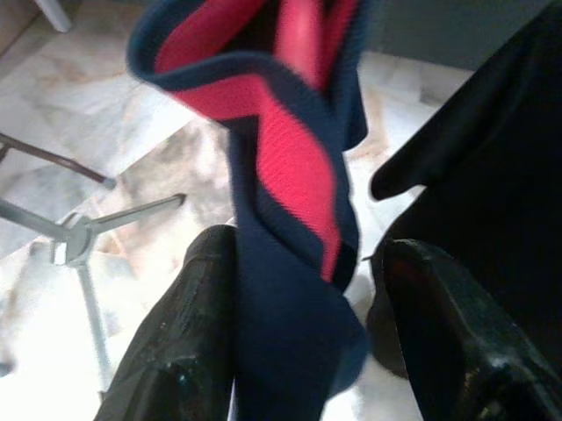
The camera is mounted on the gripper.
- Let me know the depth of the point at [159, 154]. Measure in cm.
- Close to 88.6 cm.
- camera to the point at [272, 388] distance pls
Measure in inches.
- Somewhere near 2.8 in.
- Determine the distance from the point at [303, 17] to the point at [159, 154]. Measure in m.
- About 0.887 m, straight-line.
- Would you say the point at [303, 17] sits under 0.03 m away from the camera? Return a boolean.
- False
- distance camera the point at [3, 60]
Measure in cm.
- It's about 101.0 cm away.
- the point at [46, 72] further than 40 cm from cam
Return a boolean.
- True
